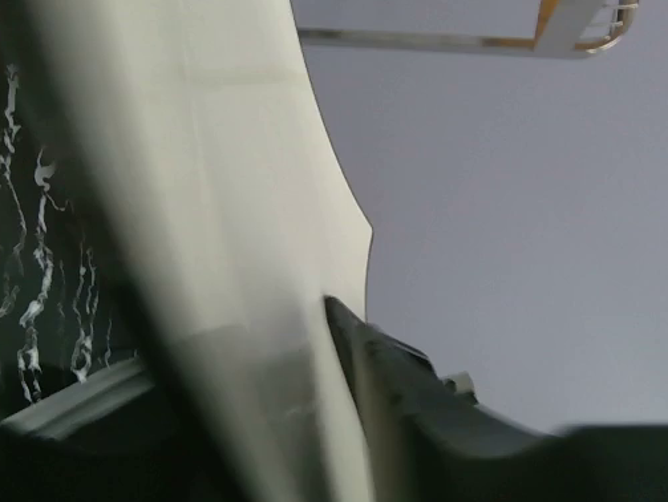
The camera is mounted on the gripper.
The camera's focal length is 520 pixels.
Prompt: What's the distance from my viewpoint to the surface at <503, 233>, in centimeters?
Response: Looks like 76.6cm.

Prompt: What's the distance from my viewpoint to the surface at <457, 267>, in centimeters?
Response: Looks like 77.9cm.

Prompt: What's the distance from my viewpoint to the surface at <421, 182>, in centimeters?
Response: Looks like 77.4cm.

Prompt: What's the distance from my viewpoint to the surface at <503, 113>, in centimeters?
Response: Looks like 75.0cm.

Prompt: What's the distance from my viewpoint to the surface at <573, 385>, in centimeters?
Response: Looks like 77.2cm.

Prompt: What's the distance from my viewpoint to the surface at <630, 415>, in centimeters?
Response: Looks like 76.5cm.

